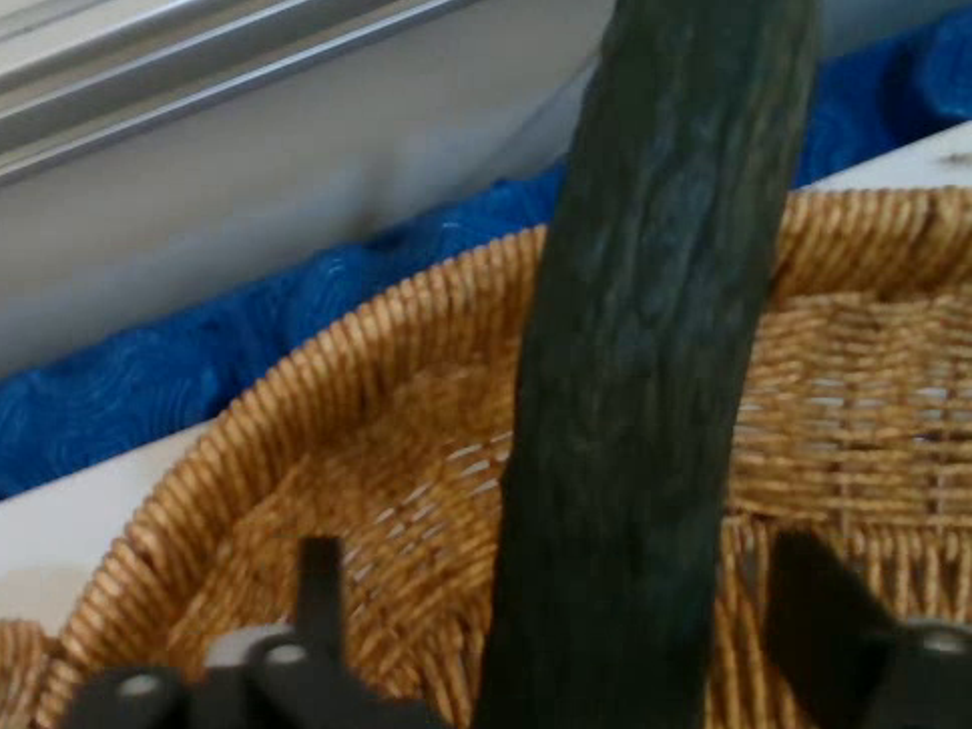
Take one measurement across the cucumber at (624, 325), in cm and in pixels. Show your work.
Actual size ≈ 3.4 cm
Edges: (530, 310), (752, 347)
Size in pixels = √((752 − 530)² + (347 − 310)²) = 225 px
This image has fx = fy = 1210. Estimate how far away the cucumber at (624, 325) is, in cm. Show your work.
Depth = focal length × actual size / size in pixels = 1210 × 3.4 / 225 = 18.3 cm
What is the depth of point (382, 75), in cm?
45.3
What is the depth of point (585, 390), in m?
0.188
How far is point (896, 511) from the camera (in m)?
0.253
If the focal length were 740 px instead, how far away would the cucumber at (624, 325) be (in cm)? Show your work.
Depth = focal length × actual size / size in pixels = 740 × 3.4 / 225 = 11.2 cm
